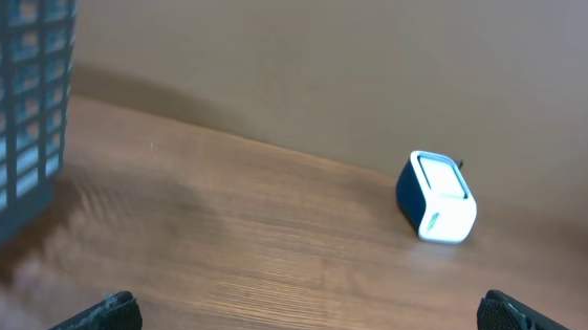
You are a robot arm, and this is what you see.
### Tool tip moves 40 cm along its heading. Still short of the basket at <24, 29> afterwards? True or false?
False.

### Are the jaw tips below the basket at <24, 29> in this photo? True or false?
True.

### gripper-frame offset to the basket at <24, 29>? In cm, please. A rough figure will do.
19 cm left, 7 cm up, 18 cm forward.

